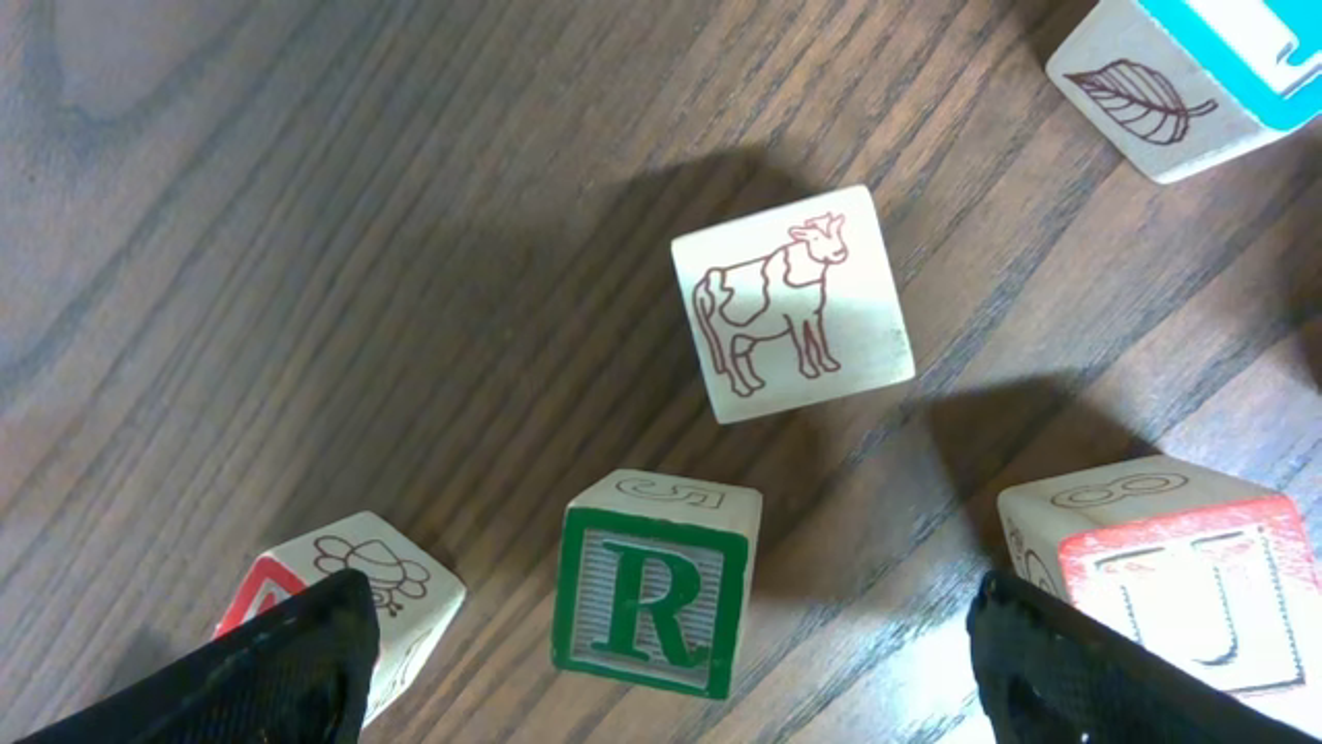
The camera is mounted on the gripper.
> Which side edge of the image does the cube at (657, 548) fail to be nearer to than the red-lettered block at (1163, 544), left or right?
right
> If this photo were turned upside down, would the red-lettered block at (1163, 544) show up to the left or right of the cube at (657, 548)?
left
